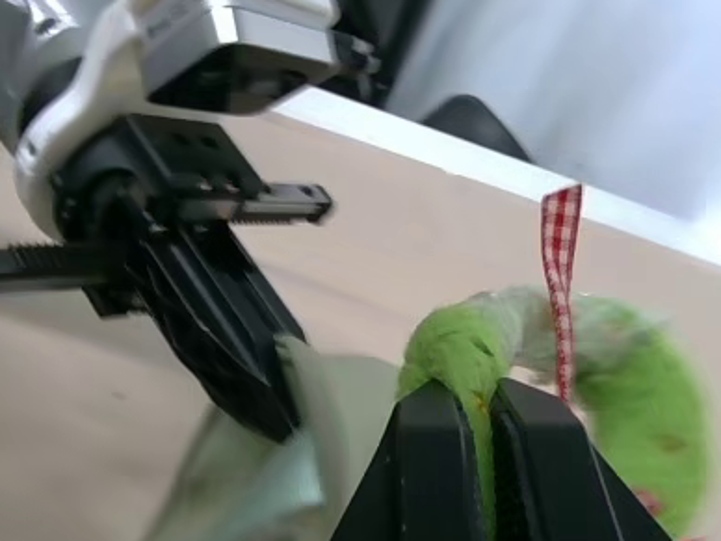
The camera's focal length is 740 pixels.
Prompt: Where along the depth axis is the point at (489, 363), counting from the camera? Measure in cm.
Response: 9.3 centimeters

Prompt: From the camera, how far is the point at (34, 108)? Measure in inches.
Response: 9.3 inches

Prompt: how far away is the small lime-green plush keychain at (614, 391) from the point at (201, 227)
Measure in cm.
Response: 12.8 centimeters

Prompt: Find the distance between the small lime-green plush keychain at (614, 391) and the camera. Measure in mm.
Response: 128 millimeters

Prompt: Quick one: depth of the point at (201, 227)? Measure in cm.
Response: 21.2 centimeters

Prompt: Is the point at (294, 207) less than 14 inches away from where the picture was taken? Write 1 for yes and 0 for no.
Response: 1

